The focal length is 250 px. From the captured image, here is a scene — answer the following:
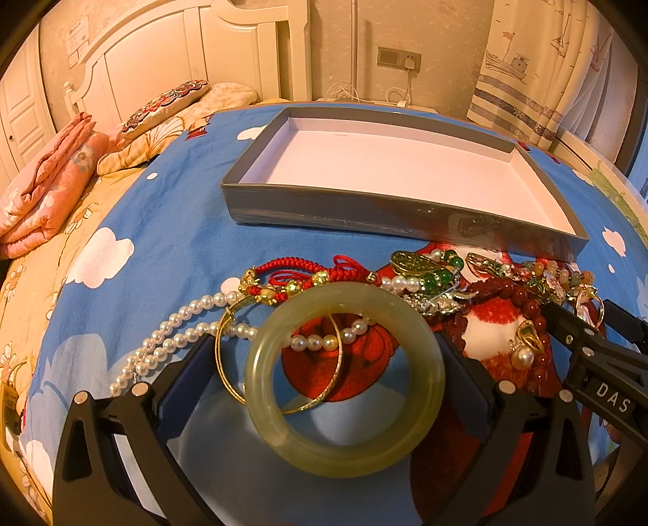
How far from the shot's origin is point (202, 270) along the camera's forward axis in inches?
5.48

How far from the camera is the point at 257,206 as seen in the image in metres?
0.149

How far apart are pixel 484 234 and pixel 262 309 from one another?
142 millimetres

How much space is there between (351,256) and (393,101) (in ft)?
3.351

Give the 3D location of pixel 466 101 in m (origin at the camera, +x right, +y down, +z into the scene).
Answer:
(0.619, -0.713, 0.772)

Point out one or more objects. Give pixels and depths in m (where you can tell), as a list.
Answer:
- gray tray (324, 208): 0.144 m
- green jade bangle (344, 378)
- pearl necklace (180, 342)

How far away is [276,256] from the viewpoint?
0.146 meters

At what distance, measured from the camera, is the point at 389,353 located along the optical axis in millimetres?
109

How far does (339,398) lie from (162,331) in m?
0.097

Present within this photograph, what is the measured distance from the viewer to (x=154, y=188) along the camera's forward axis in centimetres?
19.3

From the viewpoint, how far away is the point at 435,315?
0.362ft

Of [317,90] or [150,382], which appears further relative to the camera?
[317,90]

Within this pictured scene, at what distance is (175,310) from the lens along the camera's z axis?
122mm

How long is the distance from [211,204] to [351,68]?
88.6 centimetres

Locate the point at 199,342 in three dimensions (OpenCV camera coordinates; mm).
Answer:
(-55, 34, 98)

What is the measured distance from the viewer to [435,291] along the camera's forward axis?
0.115 m

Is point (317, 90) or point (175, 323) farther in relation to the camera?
point (317, 90)
